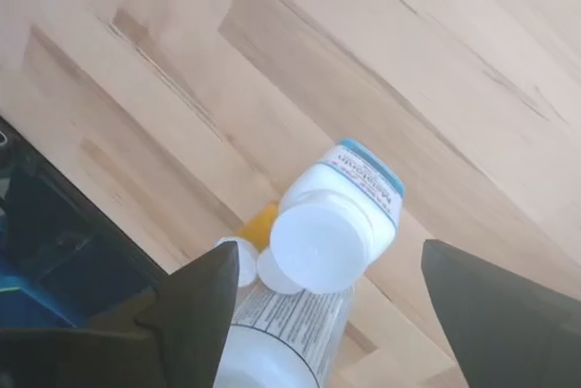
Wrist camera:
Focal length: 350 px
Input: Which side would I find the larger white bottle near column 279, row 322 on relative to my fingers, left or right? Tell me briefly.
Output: Going by the photo, left.
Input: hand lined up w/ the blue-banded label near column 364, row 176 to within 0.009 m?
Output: no
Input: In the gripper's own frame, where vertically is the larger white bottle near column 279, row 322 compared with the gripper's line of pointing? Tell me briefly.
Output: Should be 0.056 m down.
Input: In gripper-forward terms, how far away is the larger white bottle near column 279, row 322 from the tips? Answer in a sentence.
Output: The larger white bottle near column 279, row 322 is 0.033 m ahead.
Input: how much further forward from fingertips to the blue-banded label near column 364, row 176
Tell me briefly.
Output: Around 0.034 m forward.
